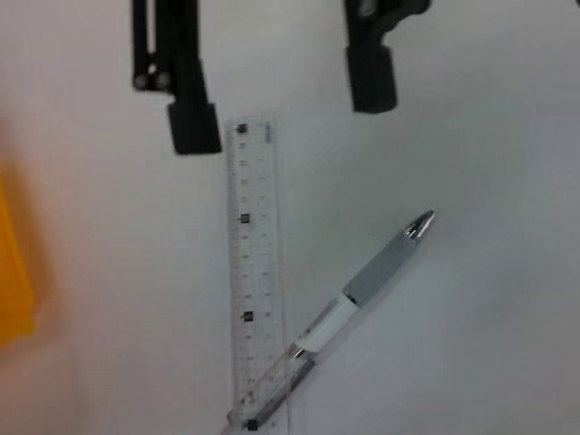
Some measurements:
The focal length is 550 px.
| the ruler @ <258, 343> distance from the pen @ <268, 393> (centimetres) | 2.4 |
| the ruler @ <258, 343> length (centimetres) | 13.7 |
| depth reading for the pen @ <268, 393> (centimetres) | 27.0 |
